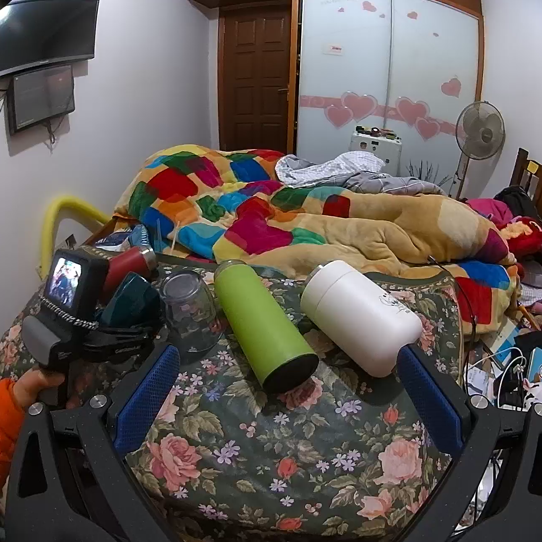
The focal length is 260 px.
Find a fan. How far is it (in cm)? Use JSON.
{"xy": [481, 133], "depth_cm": 109.5}
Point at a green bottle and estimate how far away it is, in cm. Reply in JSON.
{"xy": [280, 359], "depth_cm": 22.8}
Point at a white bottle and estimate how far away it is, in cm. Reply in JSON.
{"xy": [364, 321], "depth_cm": 24.8}
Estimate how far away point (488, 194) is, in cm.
139.6
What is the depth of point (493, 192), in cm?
131.7
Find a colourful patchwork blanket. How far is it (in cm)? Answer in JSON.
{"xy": [222, 205], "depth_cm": 81.5}
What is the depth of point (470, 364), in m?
0.439
